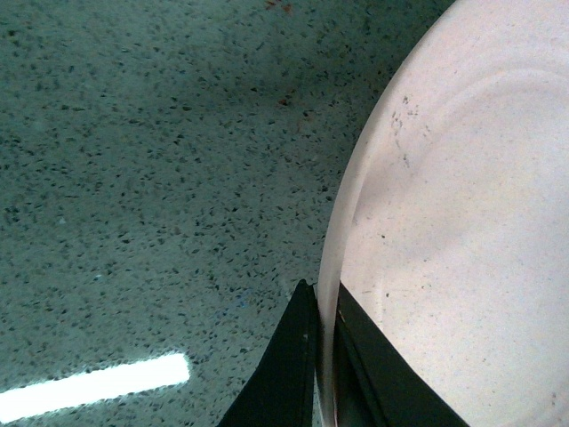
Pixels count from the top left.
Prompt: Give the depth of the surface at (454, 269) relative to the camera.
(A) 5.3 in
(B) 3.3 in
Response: A

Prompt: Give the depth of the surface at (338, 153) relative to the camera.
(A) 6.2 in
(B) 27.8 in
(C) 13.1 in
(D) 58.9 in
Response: A

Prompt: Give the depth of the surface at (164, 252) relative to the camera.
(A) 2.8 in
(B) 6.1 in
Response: B

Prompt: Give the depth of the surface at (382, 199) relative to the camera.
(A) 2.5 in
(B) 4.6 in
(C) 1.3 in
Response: B

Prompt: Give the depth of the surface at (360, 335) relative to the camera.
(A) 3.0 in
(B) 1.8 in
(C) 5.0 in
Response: A

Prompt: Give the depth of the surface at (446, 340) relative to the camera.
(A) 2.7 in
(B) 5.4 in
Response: B

